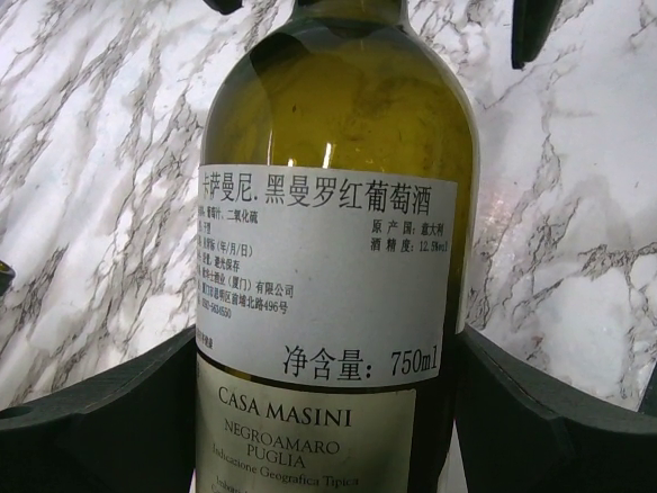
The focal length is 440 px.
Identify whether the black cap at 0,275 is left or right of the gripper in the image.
left

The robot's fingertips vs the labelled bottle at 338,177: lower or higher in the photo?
lower

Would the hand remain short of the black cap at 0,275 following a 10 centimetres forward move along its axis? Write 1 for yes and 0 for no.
0

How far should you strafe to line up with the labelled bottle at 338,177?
right: 0.4 centimetres

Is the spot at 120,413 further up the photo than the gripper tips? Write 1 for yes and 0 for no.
0

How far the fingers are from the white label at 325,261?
approximately 6.2 centimetres

